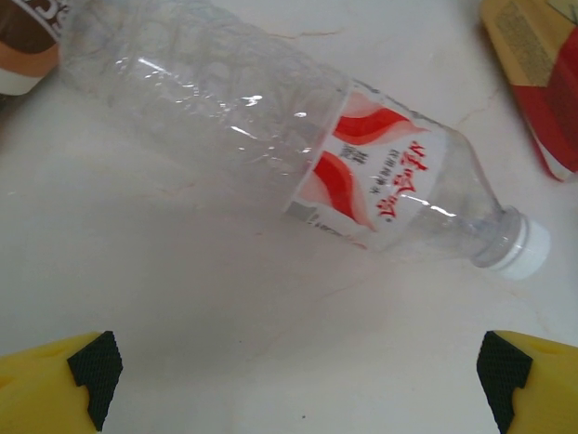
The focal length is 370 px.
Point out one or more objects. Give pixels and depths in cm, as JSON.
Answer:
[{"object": "brown-label bottle", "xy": [20, 33], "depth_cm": 14.9}, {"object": "red-white bottle", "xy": [364, 187], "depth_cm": 14.1}, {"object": "red-and-yellow bottle", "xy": [541, 85], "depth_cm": 22.2}, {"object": "table", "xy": [178, 298], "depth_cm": 16.8}]

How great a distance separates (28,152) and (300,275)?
0.144 m

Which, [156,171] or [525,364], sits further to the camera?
[156,171]

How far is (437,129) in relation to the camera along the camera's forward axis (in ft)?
0.501

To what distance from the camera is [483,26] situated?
27.4 cm

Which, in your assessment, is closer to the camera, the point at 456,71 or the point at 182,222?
the point at 182,222

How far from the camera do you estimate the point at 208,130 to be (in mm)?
141

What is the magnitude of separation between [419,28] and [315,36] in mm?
82

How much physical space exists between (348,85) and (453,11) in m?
0.189

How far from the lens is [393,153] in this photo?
0.141m

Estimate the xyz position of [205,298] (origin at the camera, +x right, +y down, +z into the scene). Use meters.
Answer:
(-0.039, 0.038, 0.171)

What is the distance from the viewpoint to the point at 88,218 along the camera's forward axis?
0.170 m

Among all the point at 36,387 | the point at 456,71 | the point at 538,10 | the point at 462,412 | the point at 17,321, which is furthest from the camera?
the point at 456,71

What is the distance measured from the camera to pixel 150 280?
168 millimetres

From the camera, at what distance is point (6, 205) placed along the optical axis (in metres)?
0.164

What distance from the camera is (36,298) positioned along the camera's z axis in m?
0.156

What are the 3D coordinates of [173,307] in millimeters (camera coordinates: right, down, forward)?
(-53, 41, 166)

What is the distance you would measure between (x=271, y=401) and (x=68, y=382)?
10.7 centimetres
